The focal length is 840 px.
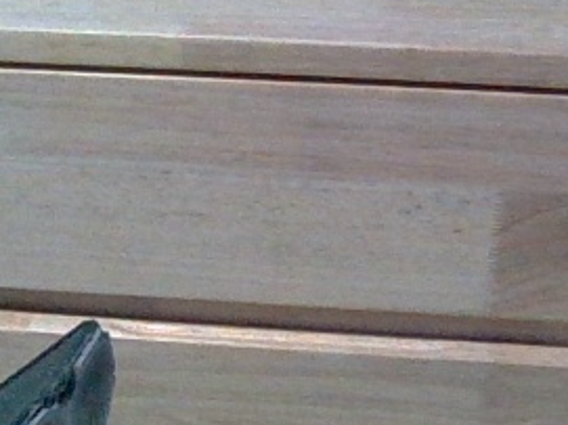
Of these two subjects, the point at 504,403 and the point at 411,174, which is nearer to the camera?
the point at 411,174

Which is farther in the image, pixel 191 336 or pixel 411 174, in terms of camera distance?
pixel 191 336

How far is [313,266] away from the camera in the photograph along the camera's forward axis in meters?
0.436

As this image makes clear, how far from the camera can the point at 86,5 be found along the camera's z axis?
41.7 cm

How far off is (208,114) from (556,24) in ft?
0.554

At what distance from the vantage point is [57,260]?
18.20 inches

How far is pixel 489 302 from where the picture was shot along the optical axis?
432 mm

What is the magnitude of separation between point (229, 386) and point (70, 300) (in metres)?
0.103

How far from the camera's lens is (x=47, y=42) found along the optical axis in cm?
39.3

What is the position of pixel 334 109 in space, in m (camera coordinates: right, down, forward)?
(0.024, -0.047, 0.383)

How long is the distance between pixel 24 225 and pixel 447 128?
22.7 cm

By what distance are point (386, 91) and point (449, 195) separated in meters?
0.063

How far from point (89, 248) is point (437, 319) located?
190 millimetres

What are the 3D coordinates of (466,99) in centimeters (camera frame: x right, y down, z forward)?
(8.2, -5.1, 36.9)

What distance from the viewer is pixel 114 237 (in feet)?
1.465

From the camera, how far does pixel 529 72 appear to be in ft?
1.176

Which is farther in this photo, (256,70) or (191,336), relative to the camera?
(191,336)

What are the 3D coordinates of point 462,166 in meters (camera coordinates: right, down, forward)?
(0.084, -0.022, 0.388)

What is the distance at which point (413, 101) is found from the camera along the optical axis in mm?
374

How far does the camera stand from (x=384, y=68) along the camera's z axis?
0.369 meters
